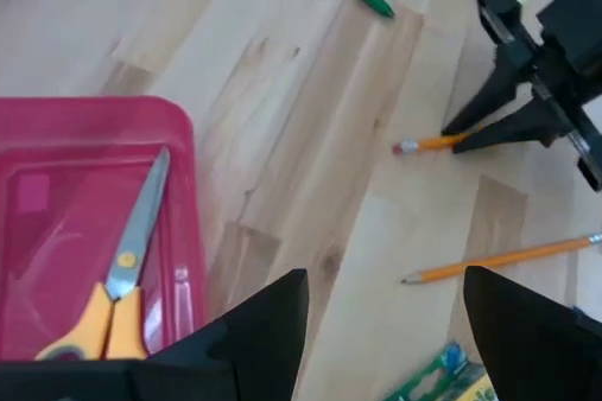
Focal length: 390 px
- If the orange pencil @ 433,274 were pushed straight toward the scissors @ 103,337, which way would it move from the camera's view, right or left?
- Left.
- If the scissors @ 103,337 were stacked directly on top of the orange pencil @ 433,274, which way would the scissors @ 103,337 have to shift sideways in the image: right or left?
- Right.
- After a vertical flip of this frame, where would the red case @ 62,152 appear: right or left?
- Left.
